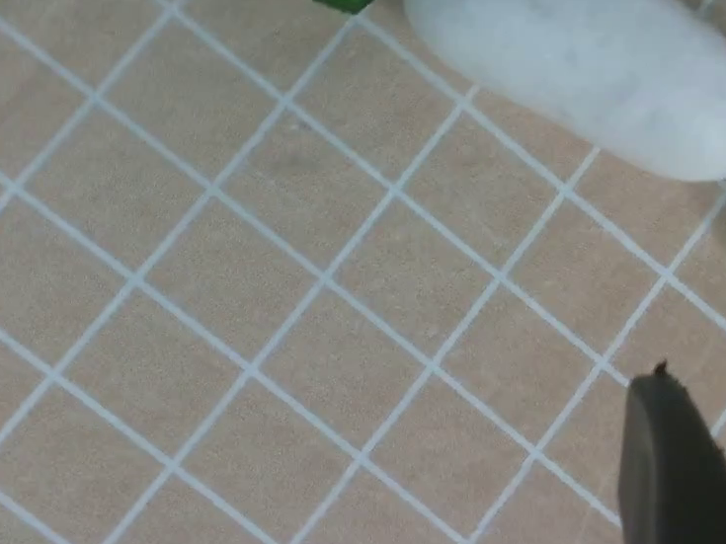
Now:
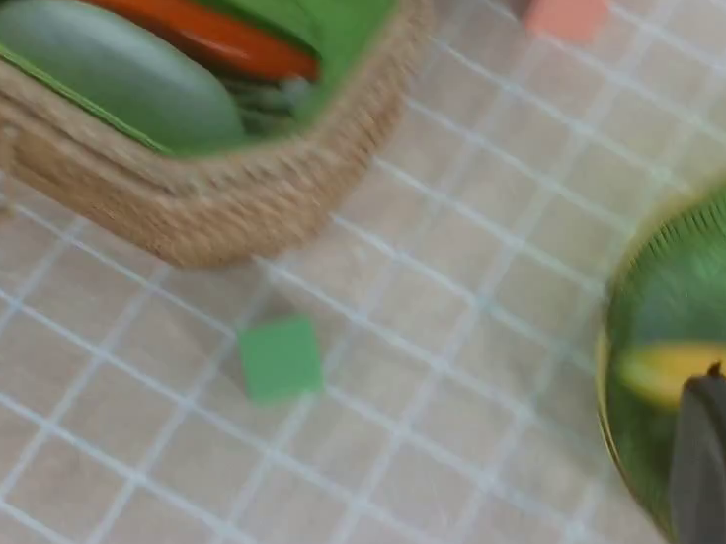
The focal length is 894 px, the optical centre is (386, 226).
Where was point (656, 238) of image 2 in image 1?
out of view
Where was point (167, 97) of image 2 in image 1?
out of view
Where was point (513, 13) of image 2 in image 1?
out of view
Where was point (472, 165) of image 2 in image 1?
out of view
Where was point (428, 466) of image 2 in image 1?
out of view
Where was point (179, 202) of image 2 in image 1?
out of view
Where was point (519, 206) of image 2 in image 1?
out of view
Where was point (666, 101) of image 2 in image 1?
out of view
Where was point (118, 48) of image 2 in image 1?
out of view
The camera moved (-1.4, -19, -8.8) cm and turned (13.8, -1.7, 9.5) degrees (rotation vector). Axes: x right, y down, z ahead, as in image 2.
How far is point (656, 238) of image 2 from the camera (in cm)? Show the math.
In image 1: out of view, so can't triangulate
Estimated depth ≈ 44.4 cm
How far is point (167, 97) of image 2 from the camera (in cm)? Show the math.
In image 1: out of view, so can't triangulate
Estimated depth ≈ 40.7 cm
